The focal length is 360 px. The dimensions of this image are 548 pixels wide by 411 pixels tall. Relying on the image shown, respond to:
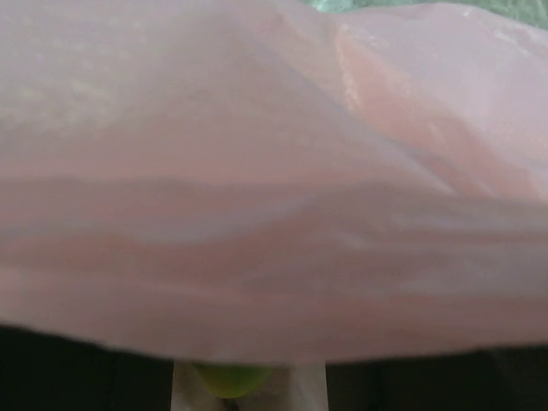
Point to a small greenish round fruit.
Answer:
(228,379)

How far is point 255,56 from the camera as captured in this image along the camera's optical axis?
16.6cm

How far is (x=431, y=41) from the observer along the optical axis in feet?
0.65

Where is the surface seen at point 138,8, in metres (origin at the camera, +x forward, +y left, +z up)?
(0.158, 0.060, 0.087)

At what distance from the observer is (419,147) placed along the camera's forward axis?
0.18m

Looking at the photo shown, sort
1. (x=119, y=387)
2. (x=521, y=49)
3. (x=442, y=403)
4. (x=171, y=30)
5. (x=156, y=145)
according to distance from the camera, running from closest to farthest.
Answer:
(x=442, y=403) → (x=119, y=387) → (x=156, y=145) → (x=171, y=30) → (x=521, y=49)

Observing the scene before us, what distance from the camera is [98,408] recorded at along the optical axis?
0.170ft

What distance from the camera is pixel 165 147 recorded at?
13.8 cm

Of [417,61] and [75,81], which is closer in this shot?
[75,81]

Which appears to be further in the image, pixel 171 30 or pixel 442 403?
pixel 171 30

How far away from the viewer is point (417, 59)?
0.19m

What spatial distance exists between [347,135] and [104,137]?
0.335 ft

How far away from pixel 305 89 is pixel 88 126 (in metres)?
0.09

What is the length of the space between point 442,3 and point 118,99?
0.20 metres

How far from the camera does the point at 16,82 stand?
136 millimetres

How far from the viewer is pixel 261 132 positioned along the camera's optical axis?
0.15 meters

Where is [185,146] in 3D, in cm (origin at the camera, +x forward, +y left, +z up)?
(14.0, 3.4, 2.3)

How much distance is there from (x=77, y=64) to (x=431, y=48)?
0.17m
